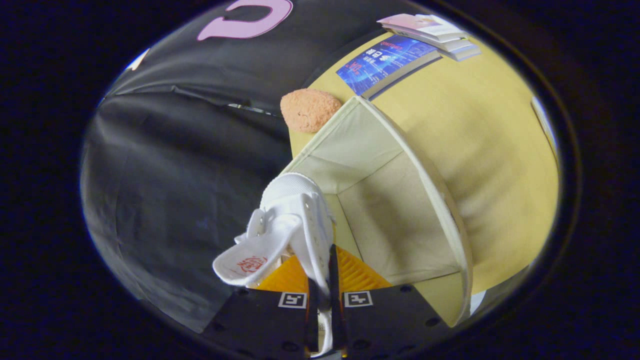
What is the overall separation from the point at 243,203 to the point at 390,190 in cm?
42.1

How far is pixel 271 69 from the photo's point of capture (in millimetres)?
463

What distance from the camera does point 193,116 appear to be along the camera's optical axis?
426 mm

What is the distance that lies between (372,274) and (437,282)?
22.4 centimetres

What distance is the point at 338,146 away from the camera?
0.19 metres

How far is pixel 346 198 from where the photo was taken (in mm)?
322

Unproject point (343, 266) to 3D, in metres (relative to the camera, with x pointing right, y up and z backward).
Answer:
(0.014, -0.066, -0.105)

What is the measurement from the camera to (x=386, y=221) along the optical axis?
10.40 inches

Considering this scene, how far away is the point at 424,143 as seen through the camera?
0.23 meters

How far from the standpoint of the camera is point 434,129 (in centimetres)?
21.9

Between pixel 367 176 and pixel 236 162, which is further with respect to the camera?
pixel 236 162

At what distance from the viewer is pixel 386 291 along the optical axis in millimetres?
64

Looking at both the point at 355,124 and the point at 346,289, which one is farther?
the point at 355,124

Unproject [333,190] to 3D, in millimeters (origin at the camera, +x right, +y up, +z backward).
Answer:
(19, -8, -314)

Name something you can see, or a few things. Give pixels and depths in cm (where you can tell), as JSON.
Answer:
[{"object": "storage box", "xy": [390, 200], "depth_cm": 26.2}, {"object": "blue-covered book", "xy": [387, 62]}, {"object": "yellowish table", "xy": [495, 149]}, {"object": "tongue", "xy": [249, 260]}]

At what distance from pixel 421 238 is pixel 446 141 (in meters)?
0.19

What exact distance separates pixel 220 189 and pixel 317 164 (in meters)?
0.38

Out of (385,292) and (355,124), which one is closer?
(385,292)
